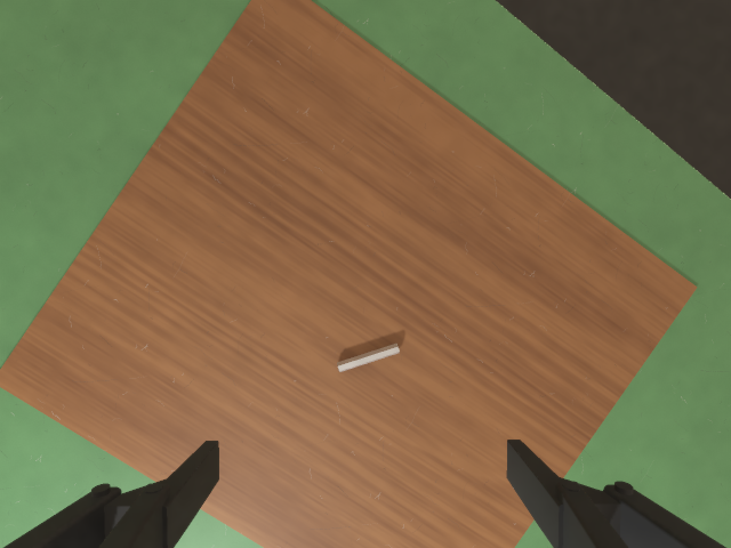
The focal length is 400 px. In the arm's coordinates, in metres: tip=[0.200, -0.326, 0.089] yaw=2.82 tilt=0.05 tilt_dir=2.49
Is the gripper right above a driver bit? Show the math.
Driver bit: at (368, 357)
Spot straight below the gripper: (353, 355)
Offset right in the image ≈ 0.012 m
Offset up in the image ≈ 0.000 m
Image right, in the arm's axes = (cos(yaw), sin(yaw)) = (cos(2.82), sin(2.82)) = (-0.949, 0.316)
Image up, in the arm's axes = (-sin(yaw), cos(yaw)) = (-0.316, -0.949)
Move = offset right · image right + offset up · image up = 0.012 · (-0.949, 0.316) + 0.000 · (-0.316, -0.949) = (-0.011, 0.004) m
New position = tip + move = (0.200, -0.326) + (-0.011, 0.004) = (0.189, -0.322) m
Distance to move = √((-0.011)² + 0.004²) = 0.012 m
Lined up (within 0.02 m)? 0.012 < 0.02, so yes
